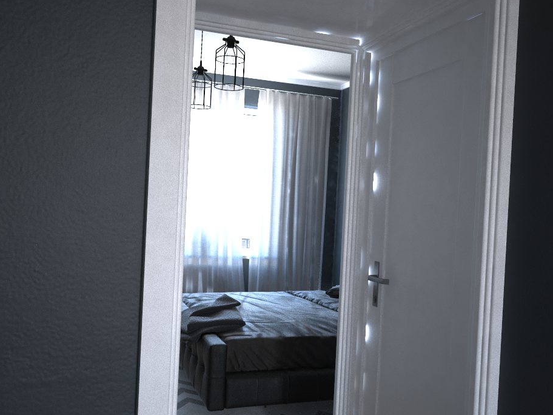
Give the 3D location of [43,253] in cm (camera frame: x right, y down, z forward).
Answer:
(-57, 11, 130)

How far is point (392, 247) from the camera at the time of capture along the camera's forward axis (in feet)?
7.90

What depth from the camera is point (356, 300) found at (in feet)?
8.57

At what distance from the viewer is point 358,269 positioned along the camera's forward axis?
2.61 m

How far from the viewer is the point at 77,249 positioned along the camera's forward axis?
1323 millimetres

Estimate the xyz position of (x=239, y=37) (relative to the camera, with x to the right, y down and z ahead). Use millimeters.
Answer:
(-354, -1608, 5121)

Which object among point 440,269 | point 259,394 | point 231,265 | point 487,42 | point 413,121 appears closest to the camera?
point 487,42

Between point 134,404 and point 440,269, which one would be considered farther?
point 440,269

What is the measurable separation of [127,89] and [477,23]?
4.25 ft

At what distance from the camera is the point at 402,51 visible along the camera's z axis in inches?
94.5

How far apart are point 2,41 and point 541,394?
1.73m

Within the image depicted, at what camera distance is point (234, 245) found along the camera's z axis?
6114mm

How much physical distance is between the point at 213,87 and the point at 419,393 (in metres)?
4.62

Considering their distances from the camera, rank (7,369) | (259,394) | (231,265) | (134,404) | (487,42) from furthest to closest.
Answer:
(231,265) → (259,394) → (487,42) → (134,404) → (7,369)

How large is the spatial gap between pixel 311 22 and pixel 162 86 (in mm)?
1255

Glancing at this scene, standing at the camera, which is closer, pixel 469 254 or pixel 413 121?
pixel 469 254

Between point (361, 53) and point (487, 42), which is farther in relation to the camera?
point (361, 53)

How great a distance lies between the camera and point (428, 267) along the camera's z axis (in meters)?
2.15

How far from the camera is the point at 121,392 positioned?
1.36m

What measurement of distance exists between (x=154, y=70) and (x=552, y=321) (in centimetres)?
130

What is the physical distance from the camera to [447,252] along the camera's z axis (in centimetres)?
205

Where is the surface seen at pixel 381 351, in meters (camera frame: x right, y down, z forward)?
(0.48, 0.66, 2.45)

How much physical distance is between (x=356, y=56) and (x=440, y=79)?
600 mm
